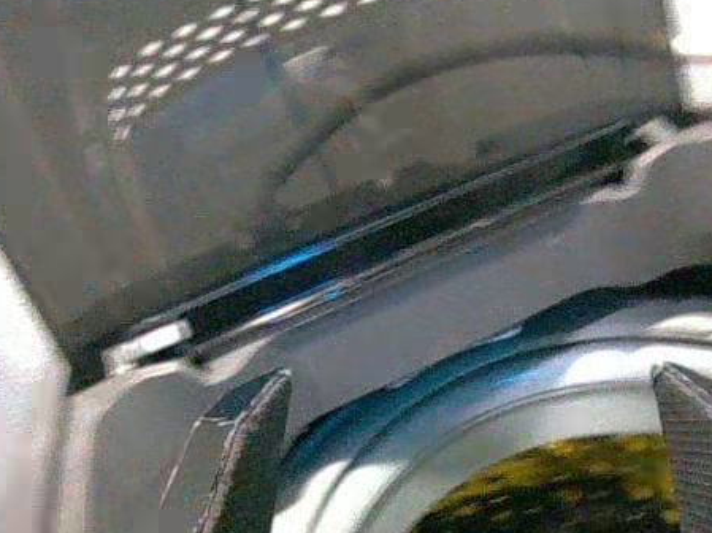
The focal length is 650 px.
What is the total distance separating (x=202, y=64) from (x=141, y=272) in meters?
0.122

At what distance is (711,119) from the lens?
420mm

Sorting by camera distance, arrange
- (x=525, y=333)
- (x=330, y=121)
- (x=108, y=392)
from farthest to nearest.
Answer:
(x=525, y=333) → (x=330, y=121) → (x=108, y=392)

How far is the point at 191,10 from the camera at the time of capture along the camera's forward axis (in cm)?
35.8

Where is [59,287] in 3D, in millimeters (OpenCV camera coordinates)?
(-164, 12, 367)

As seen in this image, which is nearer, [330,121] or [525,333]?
[330,121]

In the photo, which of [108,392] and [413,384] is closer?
[108,392]

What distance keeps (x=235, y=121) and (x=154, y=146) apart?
4.7cm

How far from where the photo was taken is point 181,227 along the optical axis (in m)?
0.383

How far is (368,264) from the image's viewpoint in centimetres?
40.2

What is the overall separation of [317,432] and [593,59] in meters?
0.312

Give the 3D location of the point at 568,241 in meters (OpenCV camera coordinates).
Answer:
(0.140, -0.016, 0.420)

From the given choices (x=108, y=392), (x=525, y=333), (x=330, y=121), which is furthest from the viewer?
(x=525, y=333)

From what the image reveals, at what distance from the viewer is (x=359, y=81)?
39.2 cm

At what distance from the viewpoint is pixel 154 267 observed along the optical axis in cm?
38.3

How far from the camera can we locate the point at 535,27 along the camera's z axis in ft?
1.353

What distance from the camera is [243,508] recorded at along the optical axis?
0.270ft

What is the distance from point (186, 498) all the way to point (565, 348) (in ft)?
1.458

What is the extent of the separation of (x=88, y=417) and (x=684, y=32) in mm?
448

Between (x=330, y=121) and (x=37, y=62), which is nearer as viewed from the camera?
(x=37, y=62)

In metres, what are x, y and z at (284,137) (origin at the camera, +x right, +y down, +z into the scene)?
(-0.042, -0.076, 0.388)

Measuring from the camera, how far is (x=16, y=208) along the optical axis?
352 mm

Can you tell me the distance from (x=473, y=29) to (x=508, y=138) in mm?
72
